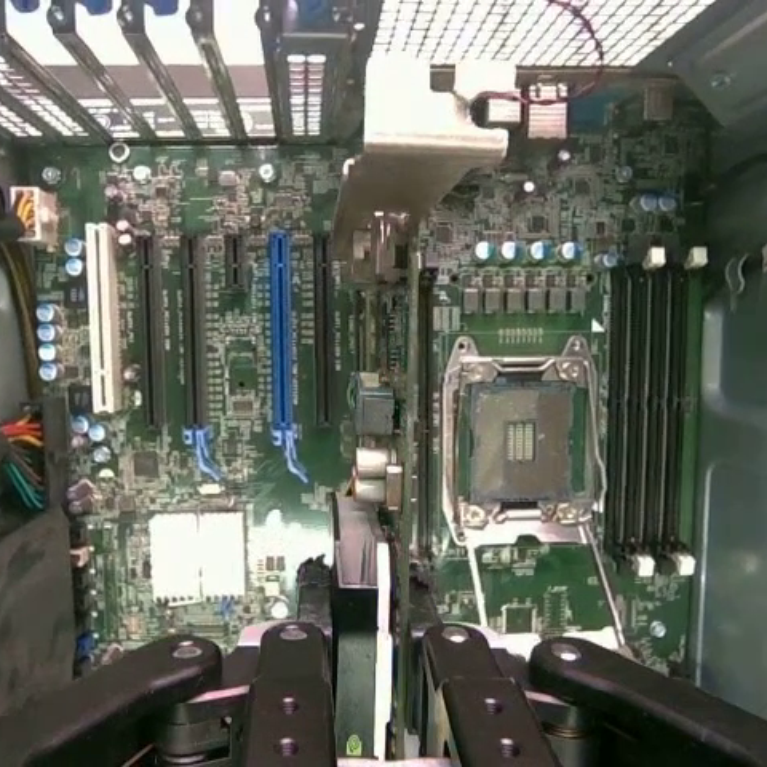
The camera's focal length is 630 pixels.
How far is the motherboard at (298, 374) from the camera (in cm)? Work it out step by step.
Physical size ≈ 31.7 cm
Opposite edges: (39, 371), (695, 379)
Size in pixels = √((695 − 39)² + (379 − 371)²) = 656 px
Depth = focal length × physical size ÷ size in pixels = 630 × 31.7 ÷ 656 = 30.4 cm
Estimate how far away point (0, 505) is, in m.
0.251
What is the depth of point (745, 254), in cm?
27.9
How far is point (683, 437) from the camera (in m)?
0.309
